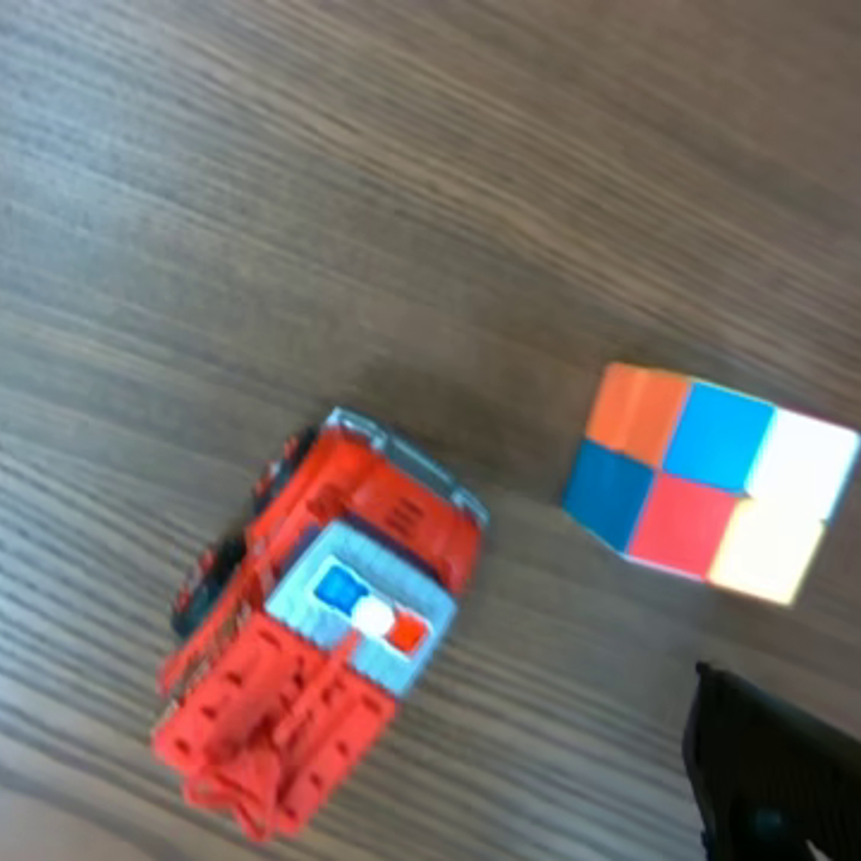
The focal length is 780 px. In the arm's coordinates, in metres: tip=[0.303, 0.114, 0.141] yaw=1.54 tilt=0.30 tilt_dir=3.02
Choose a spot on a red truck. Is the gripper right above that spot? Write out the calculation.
Red truck: at (314, 606)
Where the gripper would land: (304, 496)
Offset right in the picture ≈ 0.003 m
Offset up in the picture ≈ -0.020 m
Picture right, in the arm's axes = (cos(yaw), sin(yaw)) = (cos(1.54), sin(1.54)) = (0.031, 1.000)
Picture up, in the arm's axes = (-sin(yaw), cos(yaw)) = (-1.000, 0.031)
Move = offset right × picture right + offset up × picture up = 0.003 × (0.031, 1.000) + (-0.020) × (-1.000, 0.031) = (0.020, 0.002) m
Goal = tip + move = (0.303, 0.114) + (0.020, 0.002) = (0.323, 0.116) m
Distance to move = √(0.020² + 0.002²) = 0.02010 m
Lined up (within 0.02 m)? 0.02010 ≥ 0.02, so no
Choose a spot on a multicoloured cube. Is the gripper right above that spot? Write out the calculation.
Multicoloured cube: at (709, 469)
Where the gripper would land: (304, 496)
Offset right in the picture ≈ 0.104 m
Offset up in the picture ≈ 0.008 m
Picture right, in the arm's axes = (cos(yaw), sin(yaw)) = (cos(1.54), sin(1.54)) = (0.031, 1.000)
Picture up, in the arm's axes = (-sin(yaw), cos(yaw)) = (-1.000, 0.031)
Move = offset right × picture right + offset up × picture up = 0.104 × (0.031, 1.000) + 0.008 × (-1.000, 0.031) = (-0.005, 0.104) m
Goal = tip + move = (0.303, 0.114) + (-0.005, 0.104) = (0.298, 0.218) m
Distance to move = √((-0.005)² + 0.104²) = 0.104 m
Lined up (within 0.02 m)? 0.104 ≥ 0.02, so no
